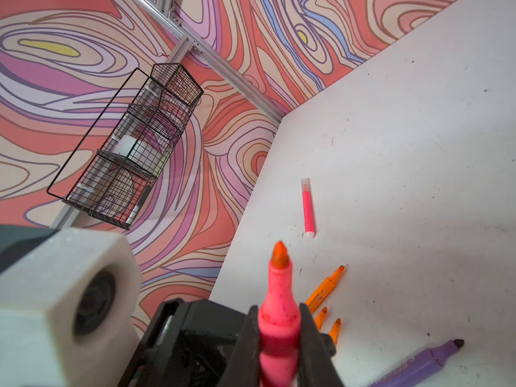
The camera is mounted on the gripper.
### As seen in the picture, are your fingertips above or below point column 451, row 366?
above

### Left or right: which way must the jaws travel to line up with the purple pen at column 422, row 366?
right

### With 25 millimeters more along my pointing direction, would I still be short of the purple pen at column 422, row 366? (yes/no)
yes

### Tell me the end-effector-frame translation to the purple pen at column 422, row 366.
right: 124 millimeters / down: 114 millimeters / forward: 37 millimeters

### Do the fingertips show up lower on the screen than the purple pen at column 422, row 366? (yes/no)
no

